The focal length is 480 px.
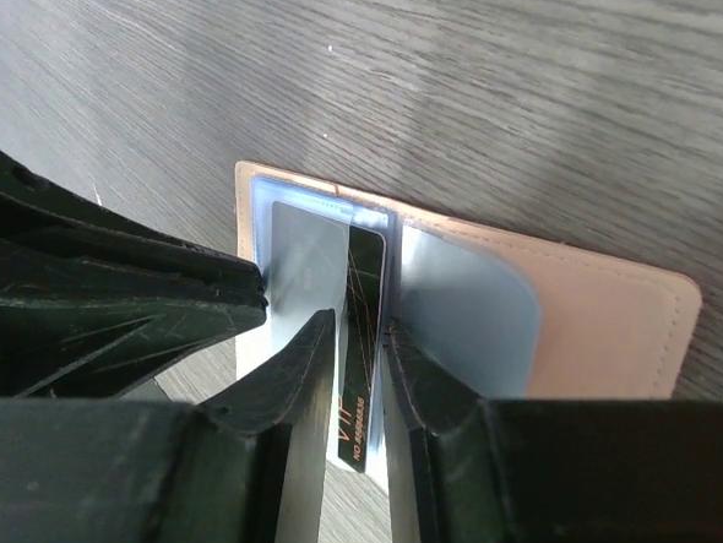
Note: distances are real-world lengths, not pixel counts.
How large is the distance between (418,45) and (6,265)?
0.385ft

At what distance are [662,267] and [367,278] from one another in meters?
0.080

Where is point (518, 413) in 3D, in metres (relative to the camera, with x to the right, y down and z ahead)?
(0.011, 0.010, 0.034)

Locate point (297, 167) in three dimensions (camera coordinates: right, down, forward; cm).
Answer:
(-2.2, -3.6, 16.7)

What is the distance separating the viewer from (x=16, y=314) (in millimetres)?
133

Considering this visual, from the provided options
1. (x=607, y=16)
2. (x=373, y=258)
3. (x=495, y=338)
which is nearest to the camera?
(x=607, y=16)

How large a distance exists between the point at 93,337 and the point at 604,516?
15.4cm

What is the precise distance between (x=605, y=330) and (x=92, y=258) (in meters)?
0.141

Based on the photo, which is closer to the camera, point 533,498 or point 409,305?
point 533,498

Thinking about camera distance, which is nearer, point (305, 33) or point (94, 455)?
point (94, 455)

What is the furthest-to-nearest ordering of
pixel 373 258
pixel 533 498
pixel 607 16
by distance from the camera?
pixel 373 258
pixel 607 16
pixel 533 498

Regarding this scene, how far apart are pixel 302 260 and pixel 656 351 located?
0.110 m

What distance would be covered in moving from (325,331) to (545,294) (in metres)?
0.056

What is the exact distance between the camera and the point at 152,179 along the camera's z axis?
0.249m

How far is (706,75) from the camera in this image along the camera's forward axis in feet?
0.273

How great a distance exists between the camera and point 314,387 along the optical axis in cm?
9.4

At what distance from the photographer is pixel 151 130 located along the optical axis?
0.237 meters

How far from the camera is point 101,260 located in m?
0.142

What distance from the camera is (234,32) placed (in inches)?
6.74

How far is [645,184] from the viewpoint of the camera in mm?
95

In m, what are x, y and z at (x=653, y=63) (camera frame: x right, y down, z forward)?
(0.055, -0.039, 0.088)

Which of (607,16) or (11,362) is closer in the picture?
(607,16)

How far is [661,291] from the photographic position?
98 millimetres
